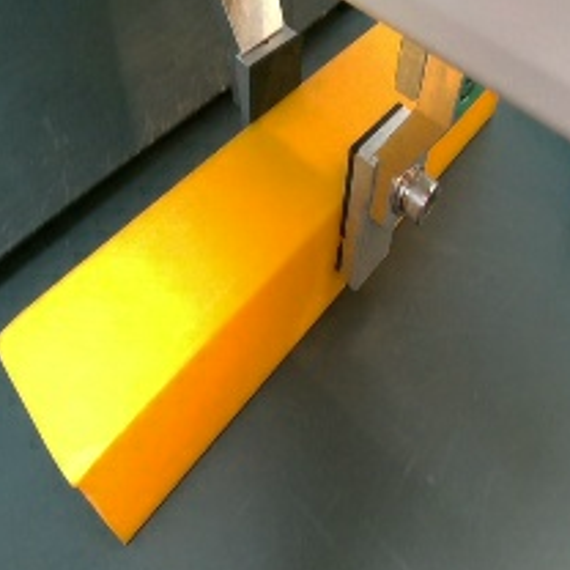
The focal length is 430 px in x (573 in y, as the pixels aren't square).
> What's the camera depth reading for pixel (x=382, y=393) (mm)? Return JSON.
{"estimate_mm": 133}
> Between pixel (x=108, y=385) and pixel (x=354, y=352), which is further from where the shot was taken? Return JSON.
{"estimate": "pixel (x=354, y=352)"}
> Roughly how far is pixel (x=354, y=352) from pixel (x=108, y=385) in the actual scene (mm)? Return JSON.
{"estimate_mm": 76}
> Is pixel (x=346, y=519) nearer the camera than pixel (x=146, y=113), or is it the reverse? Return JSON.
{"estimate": "pixel (x=346, y=519)"}
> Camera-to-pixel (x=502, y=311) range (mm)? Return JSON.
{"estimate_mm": 146}
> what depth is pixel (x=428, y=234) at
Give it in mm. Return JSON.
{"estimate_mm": 165}
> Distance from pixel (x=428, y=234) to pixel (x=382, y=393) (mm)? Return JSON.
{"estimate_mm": 57}
